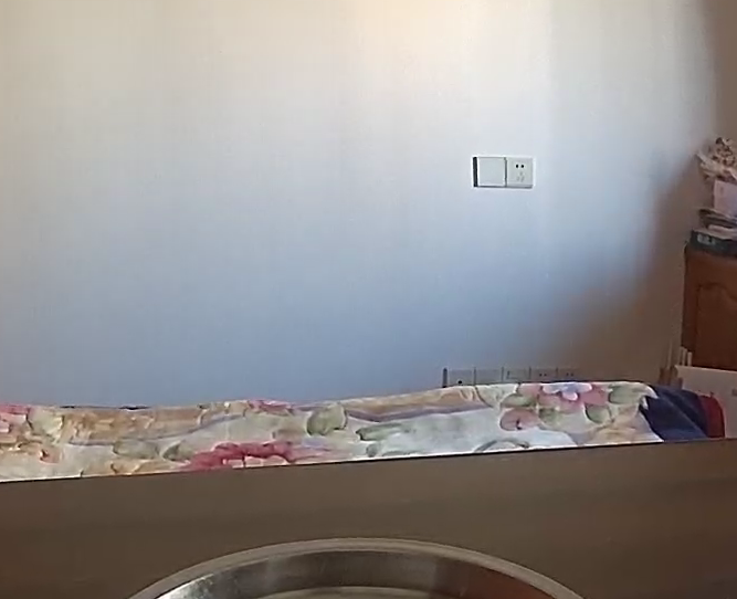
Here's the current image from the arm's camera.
- How much distance separates the camera from the point at <186, 375>?
- about 2.27 m
- Distance from camera to the point at <196, 250>: does it exceed 4 m? True or false?
- false
- How far from the point at <186, 375> is the point at <12, 557>?
- about 1.85 m
- Camera distance of the point at <30, 344>?
- about 2.20 m
- The point at <480, 168> — depth?
- about 2.31 m
- Any idea how far the point at <208, 30> is from the point at <480, 168>?
- about 0.83 m
- What's the distance between the point at <196, 250> and the point at <20, 266>?
- about 0.50 m
- depth of the point at <208, 30>
- about 2.15 m
